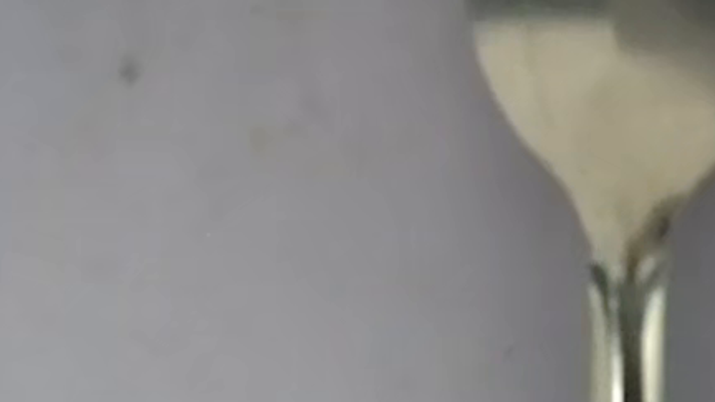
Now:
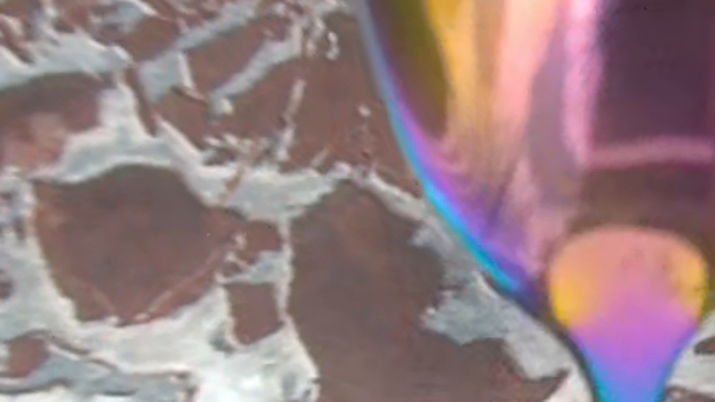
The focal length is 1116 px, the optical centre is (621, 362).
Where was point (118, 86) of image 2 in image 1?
out of view
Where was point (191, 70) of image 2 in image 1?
out of view
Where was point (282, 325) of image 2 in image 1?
out of view
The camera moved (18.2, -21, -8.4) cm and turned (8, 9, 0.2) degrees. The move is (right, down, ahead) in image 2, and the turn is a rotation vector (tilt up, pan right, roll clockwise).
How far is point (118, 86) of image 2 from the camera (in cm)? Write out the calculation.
In image 1: out of view, so can't triangulate
Depth by eye ≈ 15.2 cm
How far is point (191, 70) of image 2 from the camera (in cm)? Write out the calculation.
In image 1: out of view, so can't triangulate
Depth by eye ≈ 15.2 cm
